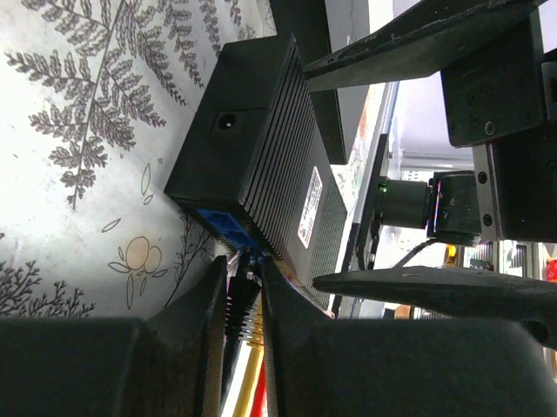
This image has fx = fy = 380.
* **measured depth of pixel 180,79:** 118 mm
* **camera distance pixel 237,75 minus pixel 20,195:** 57 mm
* **farther of pixel 432,158 and pixel 25,244:** pixel 432,158
